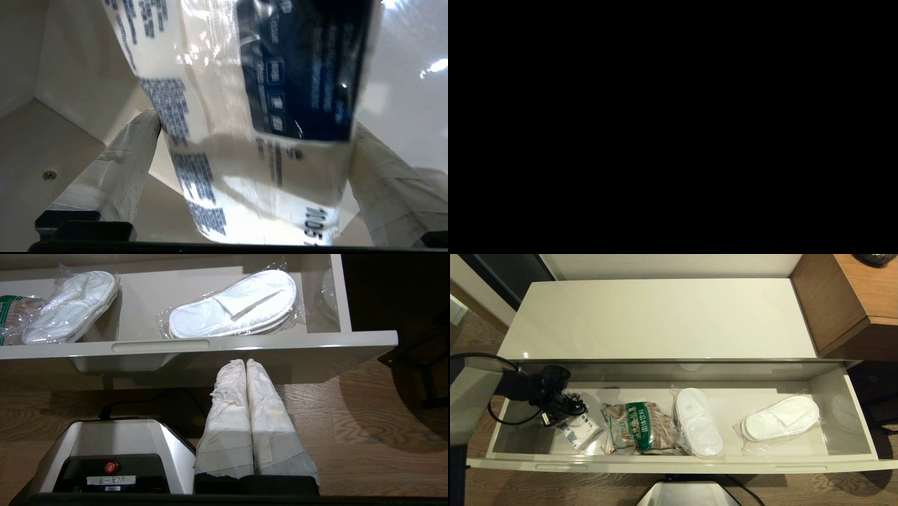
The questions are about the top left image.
Pixel (x=89, y=99) has a depth from the camera of 16.6cm.
The distance of pixel (x=410, y=157) from pixel (x=23, y=219) is about 23.7cm.
The camera depth at pixel (x=410, y=157) is 13.5cm.
Pixel (x=23, y=219) has a depth from the camera of 13.8cm.
The distance between the lens and pixel (x=149, y=237) is 18.2cm.
The camera depth at pixel (x=22, y=76) is 14.3cm.
Between pixel (x=25, y=27) and pixel (x=164, y=201), the more distant from the lens is pixel (x=164, y=201).
Pixel (x=164, y=201) lies at a distance from pixel (x=149, y=237) of about 3.0cm.
